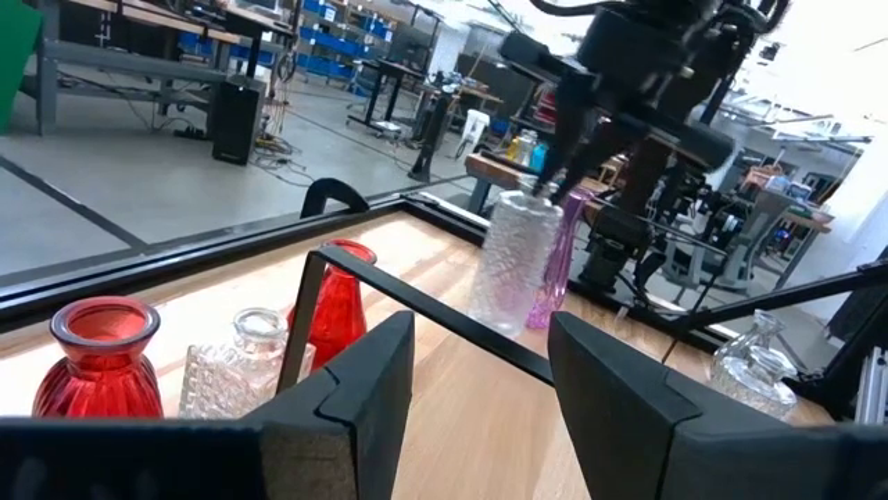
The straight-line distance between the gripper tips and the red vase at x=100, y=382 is 17.9 centimeters.
